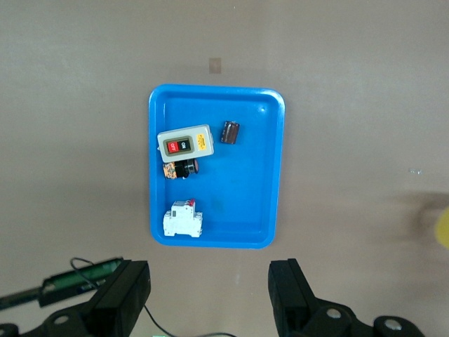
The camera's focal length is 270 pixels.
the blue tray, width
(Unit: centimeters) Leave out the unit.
26.2

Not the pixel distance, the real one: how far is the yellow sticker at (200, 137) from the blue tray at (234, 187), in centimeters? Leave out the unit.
14.1

